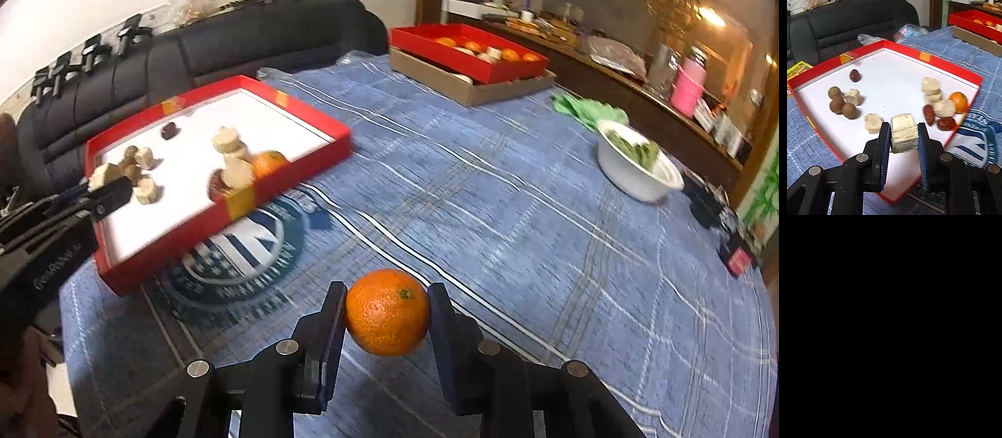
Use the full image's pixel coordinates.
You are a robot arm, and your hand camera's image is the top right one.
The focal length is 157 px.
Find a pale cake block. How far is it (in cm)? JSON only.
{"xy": [903, 133], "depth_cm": 10.2}
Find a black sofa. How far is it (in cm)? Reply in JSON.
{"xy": [848, 22], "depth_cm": 102.0}
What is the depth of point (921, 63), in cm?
34.8
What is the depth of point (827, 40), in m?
0.971
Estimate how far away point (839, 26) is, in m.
0.994
